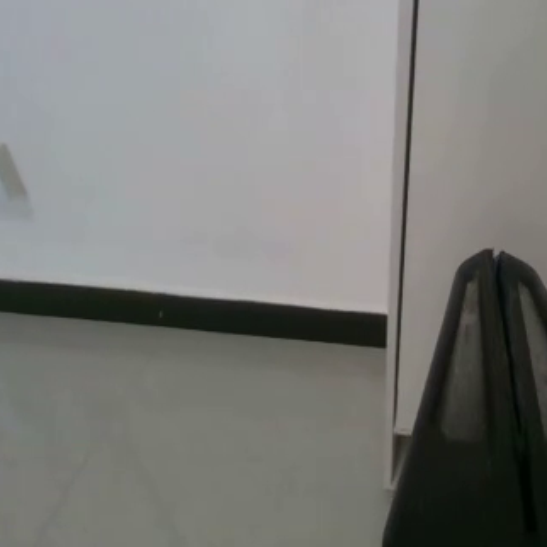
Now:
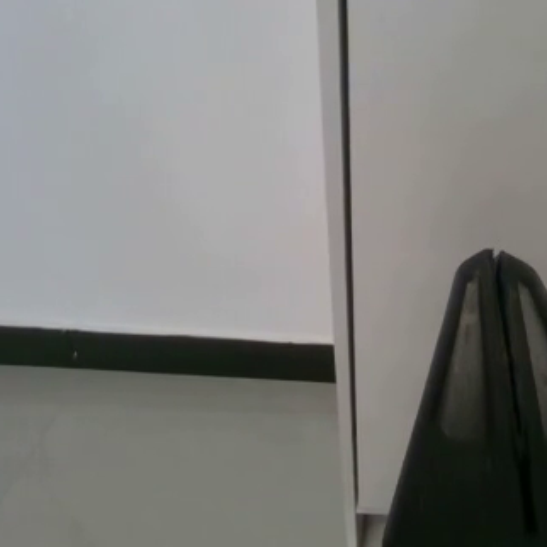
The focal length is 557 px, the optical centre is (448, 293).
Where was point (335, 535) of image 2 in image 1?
[373, 460]
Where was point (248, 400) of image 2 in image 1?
[301, 355]
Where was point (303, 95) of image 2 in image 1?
[363, 108]
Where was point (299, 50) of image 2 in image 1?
[363, 73]
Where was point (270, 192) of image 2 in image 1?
[332, 183]
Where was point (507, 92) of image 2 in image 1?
[520, 123]
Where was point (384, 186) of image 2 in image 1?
[439, 180]
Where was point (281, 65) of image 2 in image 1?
[347, 85]
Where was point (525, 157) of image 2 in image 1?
[531, 163]
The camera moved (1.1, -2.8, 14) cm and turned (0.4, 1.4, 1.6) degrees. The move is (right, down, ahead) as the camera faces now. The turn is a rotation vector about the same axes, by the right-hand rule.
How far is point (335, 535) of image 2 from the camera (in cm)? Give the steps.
Match in image 1: (373, 460)
Lens distortion: small
With the camera's turn undone = (373, 460) rotated by (-0.4, -1.4, -1.6) degrees = (364, 467)
Parallax in y = 467 − 535 = -68 px
Pixels from centre = 467 − 293 = 174 px
Depth = (focal length × move down − pixels from centre × move ahead) ÷ parallax = (557 × (-2.8) − 174 × 14) ÷ (-68) = (-1559.6 − 2436) ÷ (-68) = -3995.6 ÷ (-68) = 58.8 cm
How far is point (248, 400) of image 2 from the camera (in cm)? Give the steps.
Match in image 1: (301, 355)
Lens distortion: small
With the camera's turn undone = (301, 355) rotated by (-0.4, -1.4, -1.6) degrees = (288, 364)
Parallax in x = 288 − 248 = 40 px
Pixels from centre = 288 − 448 = -160 px
Depth = (focal length × move right − pixels from centre × move ahead) ÷ parallax = (557 × 1.1 − (-160) × 14) ÷ 40 = (612.7 − (-2240)) ÷ 40 = 2852.7 ÷ 40 = 71.3 cm
